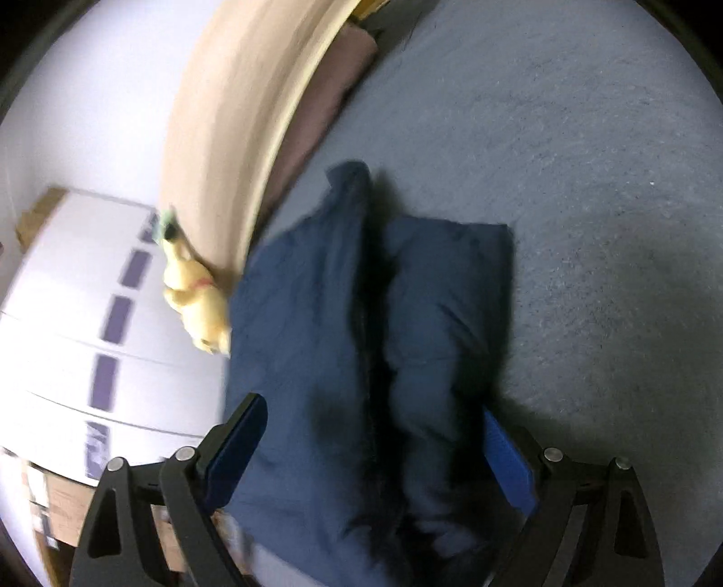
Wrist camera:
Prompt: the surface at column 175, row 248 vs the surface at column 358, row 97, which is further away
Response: the surface at column 175, row 248

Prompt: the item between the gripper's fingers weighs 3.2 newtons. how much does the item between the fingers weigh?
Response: 3.2 newtons

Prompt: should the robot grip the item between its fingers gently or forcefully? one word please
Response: gently

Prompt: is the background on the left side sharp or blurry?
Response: it's blurry and out of focus.

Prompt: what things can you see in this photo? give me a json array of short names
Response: ["folded navy cloth", "grey bed surface", "curved wooden panel", "yellow toy", "white panels with purple rectangles", "gripper fingers"]

